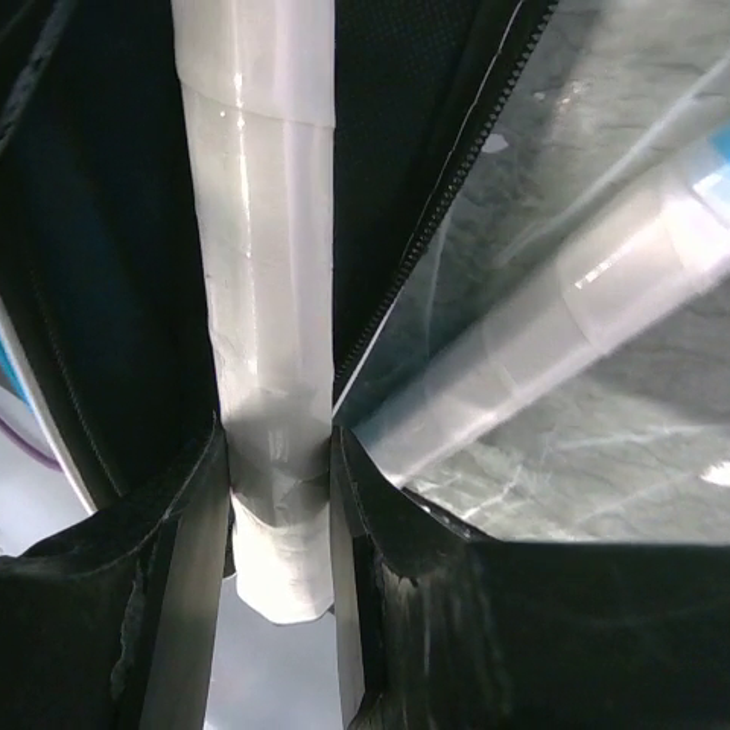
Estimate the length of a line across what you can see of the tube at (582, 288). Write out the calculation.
True size ≈ 2.5 cm
Opposite edges: (558, 251), (619, 346)
Size in pixels = √((619 - 558)² + (346 - 251)²) = 113 px
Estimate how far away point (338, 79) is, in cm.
14.1
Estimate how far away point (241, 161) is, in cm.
9.9
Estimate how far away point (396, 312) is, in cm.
19.0
